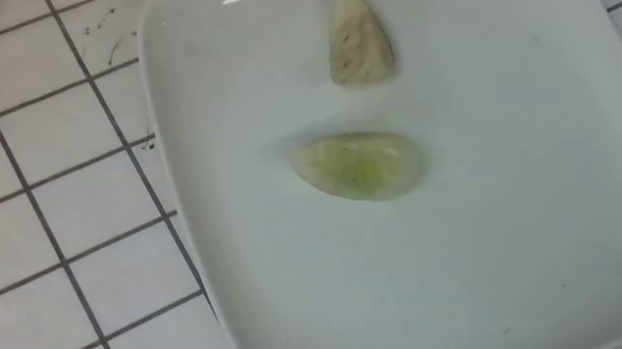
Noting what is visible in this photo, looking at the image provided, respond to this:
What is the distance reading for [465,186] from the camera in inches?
16.55

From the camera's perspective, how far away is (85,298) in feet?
1.297

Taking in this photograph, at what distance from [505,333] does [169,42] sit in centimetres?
20.7

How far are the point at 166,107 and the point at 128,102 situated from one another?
0.092ft

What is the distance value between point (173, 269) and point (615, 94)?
9.24 inches

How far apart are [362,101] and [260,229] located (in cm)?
8.3

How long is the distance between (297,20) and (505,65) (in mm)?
108

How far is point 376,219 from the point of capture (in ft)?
1.346

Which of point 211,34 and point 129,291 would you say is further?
point 211,34

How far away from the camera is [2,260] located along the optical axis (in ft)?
1.311

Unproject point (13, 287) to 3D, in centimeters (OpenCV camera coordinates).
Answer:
(-12.8, 4.9, 39.5)

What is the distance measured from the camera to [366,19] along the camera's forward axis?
1.444ft

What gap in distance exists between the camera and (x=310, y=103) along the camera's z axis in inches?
16.98

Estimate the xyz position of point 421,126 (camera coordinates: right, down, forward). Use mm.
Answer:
(54, -23, 431)

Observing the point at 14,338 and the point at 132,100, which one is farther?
the point at 132,100

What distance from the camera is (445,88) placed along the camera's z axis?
1.445 feet

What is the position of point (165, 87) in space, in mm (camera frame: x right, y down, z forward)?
(-67, -40, 418)

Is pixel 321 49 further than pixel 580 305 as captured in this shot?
Yes

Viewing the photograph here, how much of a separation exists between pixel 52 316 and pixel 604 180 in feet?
0.867

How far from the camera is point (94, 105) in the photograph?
0.431 meters

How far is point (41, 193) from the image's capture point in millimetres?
413
